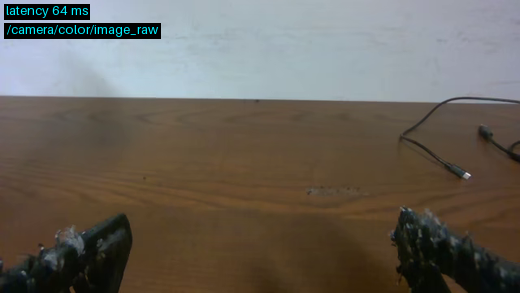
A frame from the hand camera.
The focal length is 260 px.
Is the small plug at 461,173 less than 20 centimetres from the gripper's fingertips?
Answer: no
